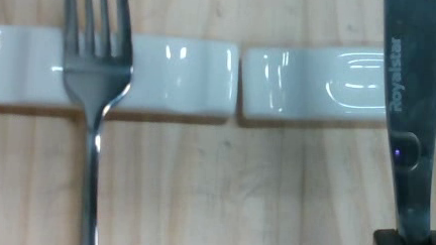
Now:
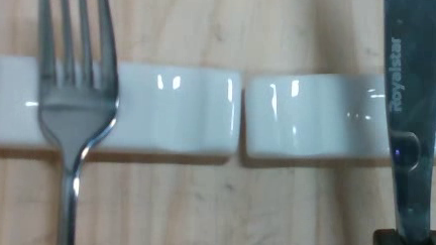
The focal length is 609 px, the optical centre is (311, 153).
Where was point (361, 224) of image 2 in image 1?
[341, 177]
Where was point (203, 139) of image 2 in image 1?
[206, 102]
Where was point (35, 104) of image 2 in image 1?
[60, 69]
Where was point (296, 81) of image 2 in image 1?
[286, 53]
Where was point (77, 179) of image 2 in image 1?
[98, 136]
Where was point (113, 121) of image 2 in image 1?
[128, 85]
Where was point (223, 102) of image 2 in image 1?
[223, 70]
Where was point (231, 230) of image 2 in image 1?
[229, 181]
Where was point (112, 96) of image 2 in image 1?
[127, 63]
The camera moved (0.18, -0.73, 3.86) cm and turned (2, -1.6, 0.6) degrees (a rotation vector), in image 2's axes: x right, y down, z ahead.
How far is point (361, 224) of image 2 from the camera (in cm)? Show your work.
Same point in image 1: (341, 177)
Lens distortion: small
Without the rotation = (341, 177) rotated by (-2, 1.6, -0.6) degrees = (359, 198)
Shift in y = 198 − 224 = -26 px
Pixels from centre = 198 − 153 = 45 px
Depth = (focal length × move down − pixels from centre × move ahead) / shift = (609 × (-0.73) − 45 × 3.86) / (-26) = (-444.57 − 173.7) / (-26) = -618.27 / (-26) = 23.8 cm
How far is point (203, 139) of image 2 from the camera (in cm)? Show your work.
Same point in image 1: (206, 102)
Lens distortion: small
Without the rotation = (206, 102) rotated by (-2, 1.6, -0.6) degrees = (223, 125)
Shift in x = 223 − 203 = 20 px
Pixels from centre = 223 − 311 = -88 px
Depth = (focal length × move right − pixels from centre × move ahead) / shift = (609 × 0.18 − (-88) × 3.86) / 20 = (109.62 − (-339.68)) / 20 = 449.3 / 20 = 22.5 cm
